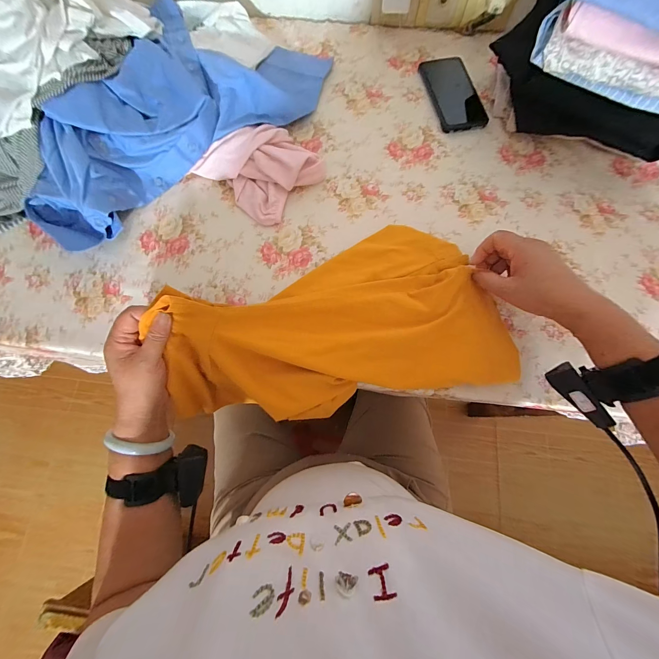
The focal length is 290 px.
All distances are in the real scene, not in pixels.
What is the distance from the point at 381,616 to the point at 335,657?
38mm

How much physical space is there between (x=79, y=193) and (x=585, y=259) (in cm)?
74.1

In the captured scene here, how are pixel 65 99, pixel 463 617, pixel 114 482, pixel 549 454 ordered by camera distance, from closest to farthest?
1. pixel 463 617
2. pixel 114 482
3. pixel 65 99
4. pixel 549 454

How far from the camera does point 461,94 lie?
0.56 metres

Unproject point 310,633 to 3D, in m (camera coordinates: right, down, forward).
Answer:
(-0.012, 0.199, 0.193)

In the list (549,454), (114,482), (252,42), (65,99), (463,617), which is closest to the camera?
(463,617)

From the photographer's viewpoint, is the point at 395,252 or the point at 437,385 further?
the point at 395,252

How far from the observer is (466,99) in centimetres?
56.4

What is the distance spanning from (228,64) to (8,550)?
1.55 meters

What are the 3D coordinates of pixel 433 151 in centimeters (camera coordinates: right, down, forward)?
(17.4, -29.5, 48.9)

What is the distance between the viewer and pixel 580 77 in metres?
0.38

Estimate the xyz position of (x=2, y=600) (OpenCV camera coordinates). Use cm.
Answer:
(-103.6, 86.1, 93.2)

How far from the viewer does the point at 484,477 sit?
1085 mm

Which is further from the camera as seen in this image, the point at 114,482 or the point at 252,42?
the point at 252,42

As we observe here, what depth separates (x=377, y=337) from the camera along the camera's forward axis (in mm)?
370

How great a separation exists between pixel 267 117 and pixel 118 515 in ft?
1.95

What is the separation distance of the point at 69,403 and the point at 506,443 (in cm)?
173.0

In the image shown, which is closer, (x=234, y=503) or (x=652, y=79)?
(x=652, y=79)

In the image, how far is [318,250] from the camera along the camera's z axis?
44.0cm

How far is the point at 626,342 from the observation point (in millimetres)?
274

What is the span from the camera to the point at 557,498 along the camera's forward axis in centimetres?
106.4

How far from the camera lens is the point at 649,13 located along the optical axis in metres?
0.32

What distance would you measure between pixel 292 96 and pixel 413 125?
8.32 inches
